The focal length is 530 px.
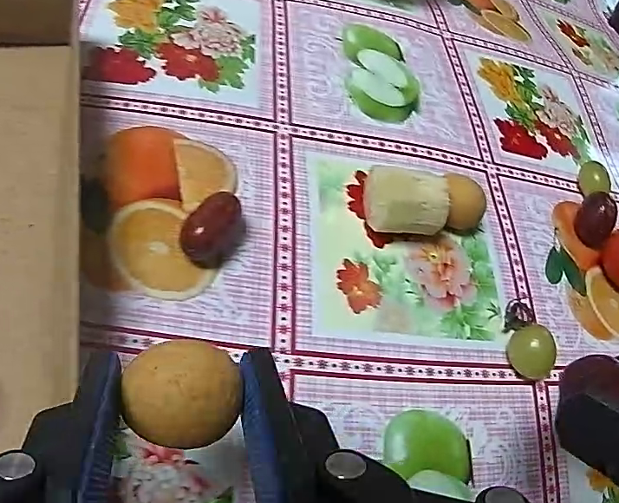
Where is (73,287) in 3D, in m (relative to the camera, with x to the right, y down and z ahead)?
(-0.070, 0.011, 0.149)

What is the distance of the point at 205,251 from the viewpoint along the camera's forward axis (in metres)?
0.20

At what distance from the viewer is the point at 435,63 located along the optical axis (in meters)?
0.33

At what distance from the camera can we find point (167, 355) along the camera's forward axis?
112mm

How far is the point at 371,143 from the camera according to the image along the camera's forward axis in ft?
0.91

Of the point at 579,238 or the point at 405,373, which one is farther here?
the point at 579,238

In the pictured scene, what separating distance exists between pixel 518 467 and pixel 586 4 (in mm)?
511

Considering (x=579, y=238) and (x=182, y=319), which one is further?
(x=579, y=238)

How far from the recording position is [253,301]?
0.685ft

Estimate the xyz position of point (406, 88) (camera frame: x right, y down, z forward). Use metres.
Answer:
(0.061, -0.095, 0.308)

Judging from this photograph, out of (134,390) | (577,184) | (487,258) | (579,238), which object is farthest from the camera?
(577,184)

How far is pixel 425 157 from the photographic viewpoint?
0.28m

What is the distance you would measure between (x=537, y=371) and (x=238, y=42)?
0.766ft

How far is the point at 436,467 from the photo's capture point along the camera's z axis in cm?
19.3

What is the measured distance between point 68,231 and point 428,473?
0.518 feet

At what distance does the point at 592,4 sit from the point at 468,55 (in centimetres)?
29.5

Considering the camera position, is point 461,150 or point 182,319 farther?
point 461,150

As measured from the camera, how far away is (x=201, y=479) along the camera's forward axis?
0.17 m

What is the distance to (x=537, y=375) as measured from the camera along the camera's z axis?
0.22 metres

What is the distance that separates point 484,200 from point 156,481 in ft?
0.62

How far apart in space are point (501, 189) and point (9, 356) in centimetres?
25.7

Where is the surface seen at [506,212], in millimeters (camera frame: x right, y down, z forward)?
(109, -19, 278)

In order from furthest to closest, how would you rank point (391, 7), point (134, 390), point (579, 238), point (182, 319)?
point (391, 7), point (579, 238), point (182, 319), point (134, 390)
